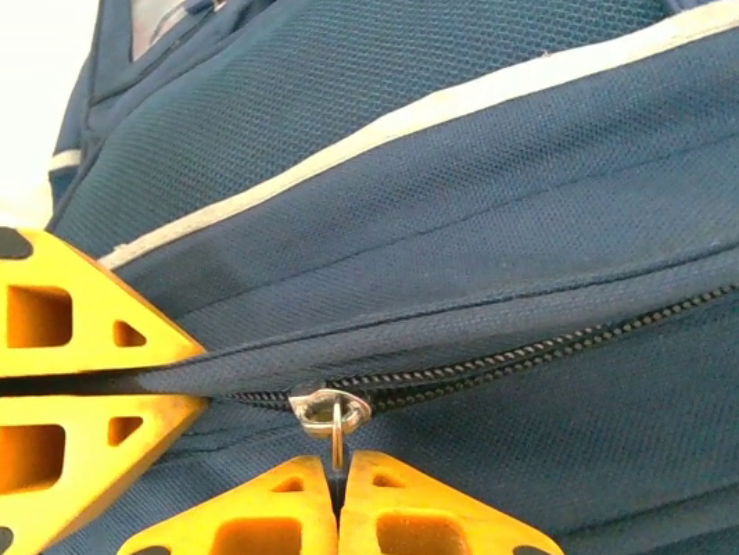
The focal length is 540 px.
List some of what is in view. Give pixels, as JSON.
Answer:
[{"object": "zipper", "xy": [564, 353]}]

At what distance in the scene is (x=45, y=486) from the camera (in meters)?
0.086

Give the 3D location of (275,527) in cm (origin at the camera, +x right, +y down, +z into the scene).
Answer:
(-1.3, 3.3, 7.1)

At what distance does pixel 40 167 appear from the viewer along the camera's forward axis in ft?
1.336

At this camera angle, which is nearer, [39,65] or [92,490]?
[92,490]

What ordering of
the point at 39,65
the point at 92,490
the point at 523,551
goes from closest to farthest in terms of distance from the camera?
the point at 523,551 < the point at 92,490 < the point at 39,65

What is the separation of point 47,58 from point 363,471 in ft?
1.667

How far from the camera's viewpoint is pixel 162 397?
101 mm

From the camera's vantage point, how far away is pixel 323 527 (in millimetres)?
67

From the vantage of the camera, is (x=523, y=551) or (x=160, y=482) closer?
(x=523, y=551)

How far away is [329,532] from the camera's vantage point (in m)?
0.066

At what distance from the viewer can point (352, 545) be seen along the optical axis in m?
0.063

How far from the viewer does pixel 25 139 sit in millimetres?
429

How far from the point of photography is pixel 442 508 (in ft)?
0.237

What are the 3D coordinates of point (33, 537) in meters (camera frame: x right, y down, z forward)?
(-0.053, 0.041, 0.082)

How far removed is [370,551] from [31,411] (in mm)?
60
